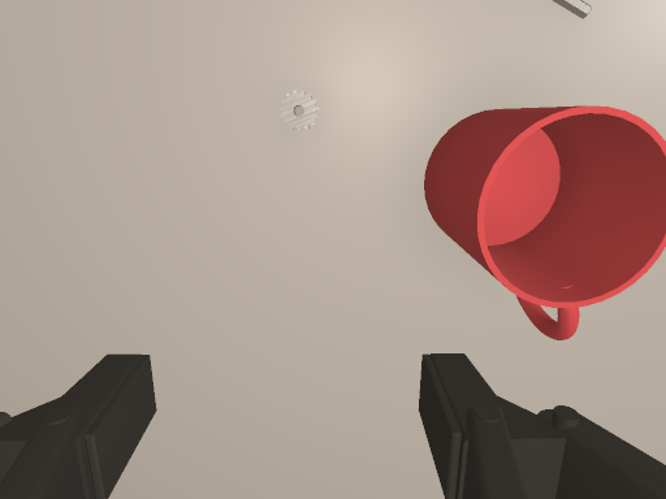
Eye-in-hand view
Point column 518, row 47 — depth? Answer in cm. Just the number. 28.8
What's the range from the camera to the mug at column 553, row 203? Answer in cm. Just the number. 31.1
Depth of the gear at column 293, row 104 from the viewer? Answer in cm. Just the number. 27.6
Checking: how far is point column 549, row 329 from my camera right now? Answer in cm. Just the number. 25.9
Estimate the distance between the camera and point column 559, row 238. Answer in cm. Just the number. 28.5
